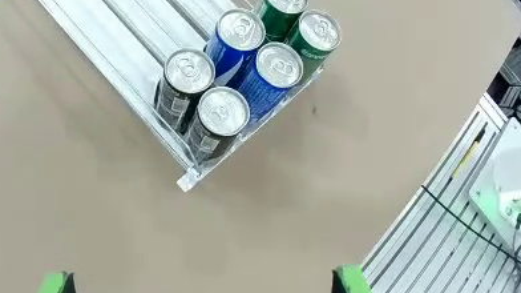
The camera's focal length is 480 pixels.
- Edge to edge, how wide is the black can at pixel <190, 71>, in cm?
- 4.2 cm
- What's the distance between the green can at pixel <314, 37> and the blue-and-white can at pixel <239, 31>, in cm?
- 8.4 cm
